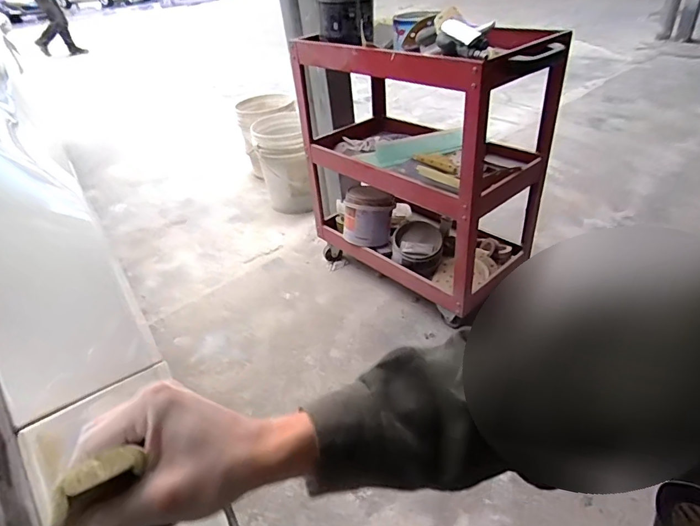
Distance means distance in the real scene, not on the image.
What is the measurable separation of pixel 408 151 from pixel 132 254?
130.4cm

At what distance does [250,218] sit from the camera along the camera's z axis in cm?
193.8

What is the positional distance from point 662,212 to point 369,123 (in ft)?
3.637

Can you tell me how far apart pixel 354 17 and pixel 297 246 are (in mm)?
865

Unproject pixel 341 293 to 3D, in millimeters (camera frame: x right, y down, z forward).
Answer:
(-27, 101, 1486)

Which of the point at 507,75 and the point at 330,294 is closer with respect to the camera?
the point at 507,75

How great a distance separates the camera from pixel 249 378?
4.035ft

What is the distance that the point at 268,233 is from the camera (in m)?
1.818

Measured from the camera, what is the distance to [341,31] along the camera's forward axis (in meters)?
1.168

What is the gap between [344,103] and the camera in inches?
57.64

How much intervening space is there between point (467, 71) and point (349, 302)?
80.7 cm

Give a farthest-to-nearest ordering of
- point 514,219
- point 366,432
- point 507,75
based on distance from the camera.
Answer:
point 514,219
point 507,75
point 366,432

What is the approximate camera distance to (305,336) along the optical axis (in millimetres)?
1349

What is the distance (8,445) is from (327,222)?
134.0cm

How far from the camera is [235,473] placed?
262 millimetres

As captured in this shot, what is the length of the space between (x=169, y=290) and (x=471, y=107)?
1.219 meters

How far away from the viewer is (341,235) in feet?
4.825

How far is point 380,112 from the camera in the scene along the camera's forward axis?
1518 millimetres

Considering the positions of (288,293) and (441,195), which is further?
(288,293)

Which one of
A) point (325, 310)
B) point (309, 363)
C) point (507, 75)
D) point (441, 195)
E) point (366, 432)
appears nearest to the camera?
point (366, 432)

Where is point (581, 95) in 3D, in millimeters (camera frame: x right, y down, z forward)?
(1315, -948, 2504)

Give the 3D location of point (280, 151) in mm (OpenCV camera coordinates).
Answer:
(-278, -449, 1772)

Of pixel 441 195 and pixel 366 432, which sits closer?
pixel 366 432
